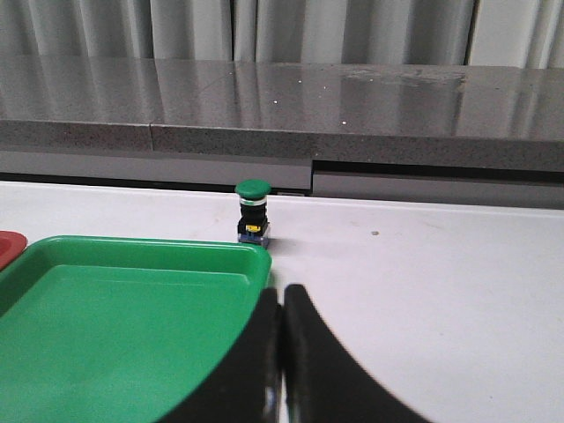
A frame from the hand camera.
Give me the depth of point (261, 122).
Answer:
The distance between the lens and point (261, 122) is 0.603 m.
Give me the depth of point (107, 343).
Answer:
The distance between the lens and point (107, 343) is 0.356 m.
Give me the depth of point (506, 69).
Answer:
The distance between the lens and point (506, 69) is 1.020 m.
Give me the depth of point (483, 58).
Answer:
The distance between the lens and point (483, 58) is 1.061 m.
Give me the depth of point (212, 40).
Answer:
The distance between the lens and point (212, 40) is 1.122 m.
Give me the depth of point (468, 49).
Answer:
The distance between the lens and point (468, 49) is 1.074 m.
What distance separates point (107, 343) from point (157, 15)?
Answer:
From point (107, 343) to point (157, 15) it is 0.982 m.
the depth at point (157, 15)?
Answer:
From where the picture was taken, point (157, 15) is about 1.116 m away.
